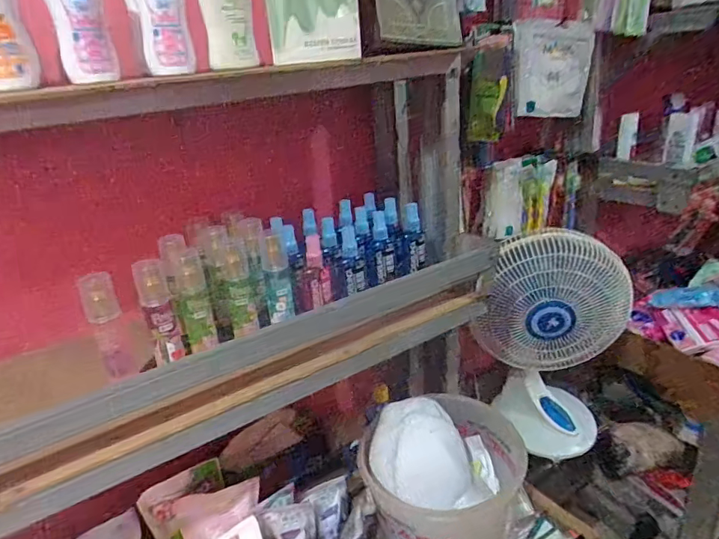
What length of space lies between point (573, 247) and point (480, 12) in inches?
18.85

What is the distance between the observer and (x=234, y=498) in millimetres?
774

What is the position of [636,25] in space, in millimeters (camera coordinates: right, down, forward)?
(529, -467, 922)

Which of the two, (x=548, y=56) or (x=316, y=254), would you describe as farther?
(x=548, y=56)

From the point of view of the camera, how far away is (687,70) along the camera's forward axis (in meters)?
1.097

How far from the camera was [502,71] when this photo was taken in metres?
0.877

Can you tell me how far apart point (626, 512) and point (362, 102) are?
1504 mm

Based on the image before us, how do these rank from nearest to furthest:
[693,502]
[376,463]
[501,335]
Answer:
[376,463] < [501,335] < [693,502]

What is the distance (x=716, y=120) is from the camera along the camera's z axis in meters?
1.213

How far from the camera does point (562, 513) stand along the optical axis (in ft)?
2.805

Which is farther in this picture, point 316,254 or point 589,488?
point 589,488

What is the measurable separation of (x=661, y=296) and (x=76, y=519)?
1444mm

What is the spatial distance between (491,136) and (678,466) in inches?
47.00

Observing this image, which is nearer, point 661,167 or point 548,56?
point 548,56

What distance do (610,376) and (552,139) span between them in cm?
91.7

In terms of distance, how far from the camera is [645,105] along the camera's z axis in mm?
1193

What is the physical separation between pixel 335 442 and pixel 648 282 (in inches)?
47.99

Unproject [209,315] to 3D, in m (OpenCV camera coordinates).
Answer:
(-0.193, 0.059, 0.607)

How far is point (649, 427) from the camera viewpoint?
59.10 inches

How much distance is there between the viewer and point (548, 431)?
124.0 cm

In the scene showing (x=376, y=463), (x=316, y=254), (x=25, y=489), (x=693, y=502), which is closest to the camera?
(x=25, y=489)

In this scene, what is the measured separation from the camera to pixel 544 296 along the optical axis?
3.298 ft

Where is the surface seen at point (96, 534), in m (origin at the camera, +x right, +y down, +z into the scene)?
(-0.379, 0.383, 0.681)
